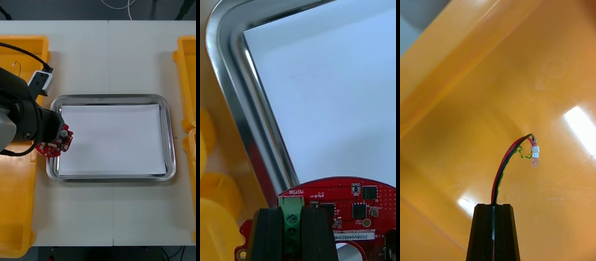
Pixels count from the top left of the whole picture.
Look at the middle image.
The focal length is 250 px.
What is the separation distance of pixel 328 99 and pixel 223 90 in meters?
0.090

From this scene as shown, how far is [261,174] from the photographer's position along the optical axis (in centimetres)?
19.4

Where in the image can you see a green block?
(291, 219)

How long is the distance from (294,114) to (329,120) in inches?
1.25

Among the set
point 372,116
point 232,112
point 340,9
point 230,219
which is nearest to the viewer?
point 230,219

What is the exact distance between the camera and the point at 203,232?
15.9 centimetres

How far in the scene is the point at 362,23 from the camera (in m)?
0.212

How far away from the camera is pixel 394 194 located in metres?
0.126

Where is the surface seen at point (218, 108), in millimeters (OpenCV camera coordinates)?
(-67, -19, 212)

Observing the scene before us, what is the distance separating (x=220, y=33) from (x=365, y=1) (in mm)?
127

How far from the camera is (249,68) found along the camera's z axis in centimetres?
20.5

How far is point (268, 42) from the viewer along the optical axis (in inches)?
8.03

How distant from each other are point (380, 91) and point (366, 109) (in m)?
0.021

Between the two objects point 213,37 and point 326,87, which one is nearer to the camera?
point 213,37

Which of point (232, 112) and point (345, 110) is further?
point (345, 110)

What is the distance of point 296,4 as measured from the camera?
0.636 ft

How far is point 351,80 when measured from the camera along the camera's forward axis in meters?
0.219

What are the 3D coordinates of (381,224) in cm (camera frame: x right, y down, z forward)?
(4.0, 4.4, 12.7)
